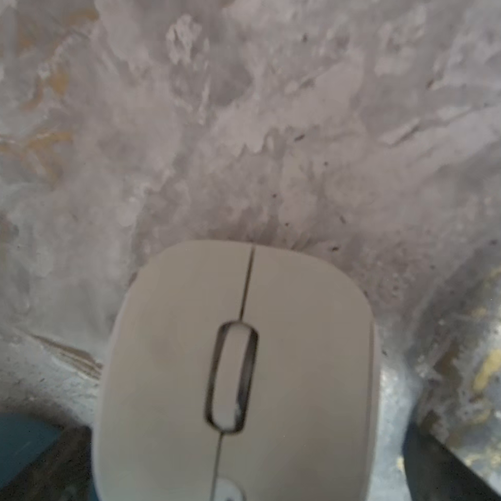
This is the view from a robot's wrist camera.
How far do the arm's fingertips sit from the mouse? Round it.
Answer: 4 cm.
